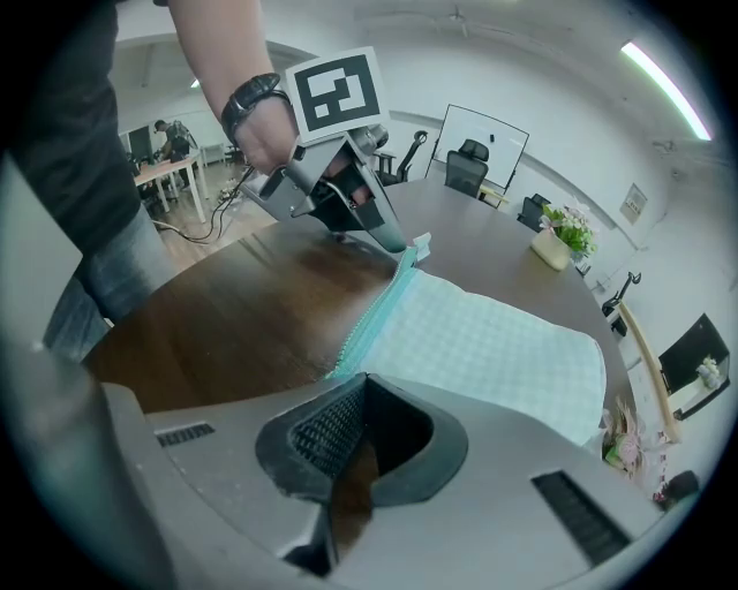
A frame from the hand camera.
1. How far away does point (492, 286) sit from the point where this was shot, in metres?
0.237 metres.
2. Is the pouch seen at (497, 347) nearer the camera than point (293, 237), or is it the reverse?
The pouch seen at (497, 347).
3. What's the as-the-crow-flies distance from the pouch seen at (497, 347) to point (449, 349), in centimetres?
6.4 centimetres.
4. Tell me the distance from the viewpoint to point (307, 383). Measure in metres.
0.122 metres.
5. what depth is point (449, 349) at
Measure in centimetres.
15.3 centimetres.
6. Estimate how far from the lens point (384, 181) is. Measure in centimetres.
227.4 centimetres.
